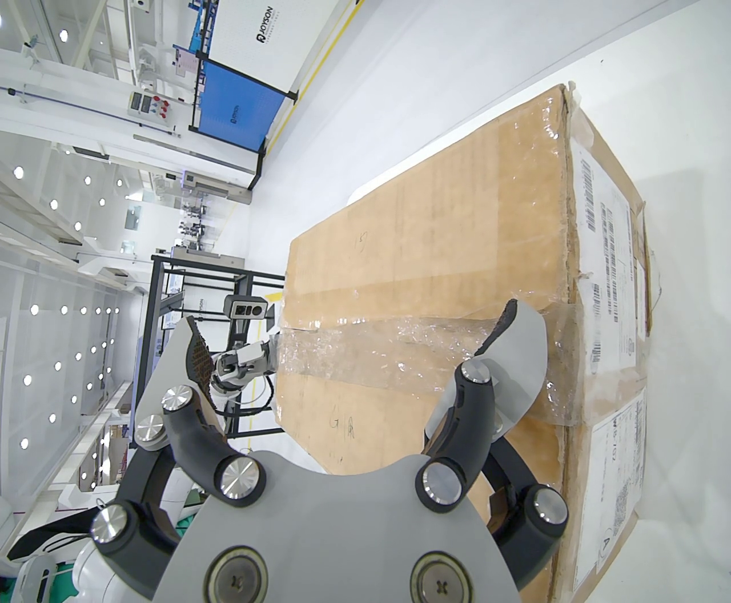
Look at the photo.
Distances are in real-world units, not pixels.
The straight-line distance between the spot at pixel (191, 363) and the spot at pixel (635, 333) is 23 cm.
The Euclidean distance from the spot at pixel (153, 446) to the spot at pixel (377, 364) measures 13 cm.
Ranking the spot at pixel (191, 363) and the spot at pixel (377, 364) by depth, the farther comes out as the spot at pixel (377, 364).
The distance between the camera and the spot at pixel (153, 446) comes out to 7 cm.
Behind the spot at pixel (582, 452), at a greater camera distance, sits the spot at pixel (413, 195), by 8 cm.
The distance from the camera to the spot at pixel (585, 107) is 22 cm.
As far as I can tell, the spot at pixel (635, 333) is 14 cm from the camera.
